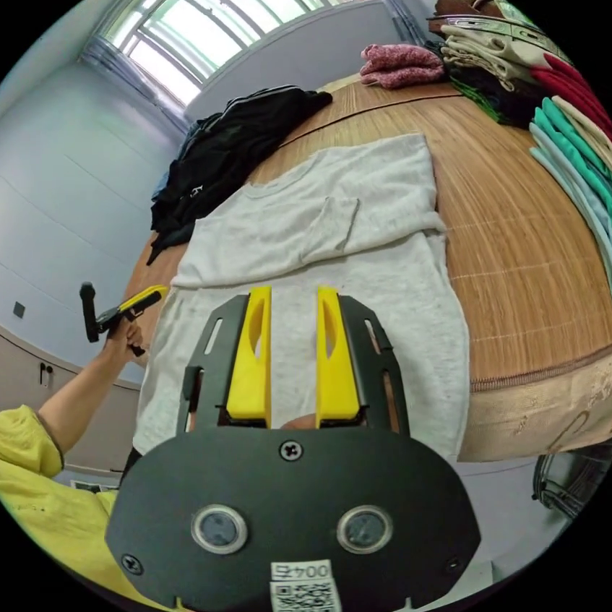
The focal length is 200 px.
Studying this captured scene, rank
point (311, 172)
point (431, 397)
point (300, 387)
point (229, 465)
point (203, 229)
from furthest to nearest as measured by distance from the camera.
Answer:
1. point (203, 229)
2. point (311, 172)
3. point (300, 387)
4. point (431, 397)
5. point (229, 465)

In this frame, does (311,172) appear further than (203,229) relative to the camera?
No

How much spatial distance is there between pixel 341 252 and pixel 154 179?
259.8cm

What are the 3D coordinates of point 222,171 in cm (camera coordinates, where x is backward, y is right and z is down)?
(-60.8, -30.9, -50.0)

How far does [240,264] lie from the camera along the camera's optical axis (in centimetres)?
37.3

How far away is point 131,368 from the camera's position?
145.4 cm

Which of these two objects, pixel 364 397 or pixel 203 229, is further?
pixel 203 229

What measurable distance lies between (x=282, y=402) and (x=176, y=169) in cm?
104.4

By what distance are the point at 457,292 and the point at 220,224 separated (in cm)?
58.5

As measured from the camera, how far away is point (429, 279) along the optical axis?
7.29 inches

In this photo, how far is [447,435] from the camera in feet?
0.407

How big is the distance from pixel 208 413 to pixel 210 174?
2.765ft

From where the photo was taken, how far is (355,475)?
4.1 centimetres

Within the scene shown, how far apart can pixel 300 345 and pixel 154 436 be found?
392 millimetres

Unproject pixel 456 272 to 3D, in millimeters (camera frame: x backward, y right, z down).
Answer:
(-191, 172, -36)

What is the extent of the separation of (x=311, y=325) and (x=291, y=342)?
3.4cm

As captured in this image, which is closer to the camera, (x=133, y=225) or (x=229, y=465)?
(x=229, y=465)

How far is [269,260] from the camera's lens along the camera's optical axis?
1.111ft

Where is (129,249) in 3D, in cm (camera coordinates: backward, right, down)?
(-149.2, -176.9, -55.5)

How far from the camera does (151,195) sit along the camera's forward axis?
160.4cm

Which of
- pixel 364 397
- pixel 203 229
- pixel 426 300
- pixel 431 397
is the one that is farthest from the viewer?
pixel 203 229

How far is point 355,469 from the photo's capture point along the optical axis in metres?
0.042

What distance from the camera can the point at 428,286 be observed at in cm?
18.4
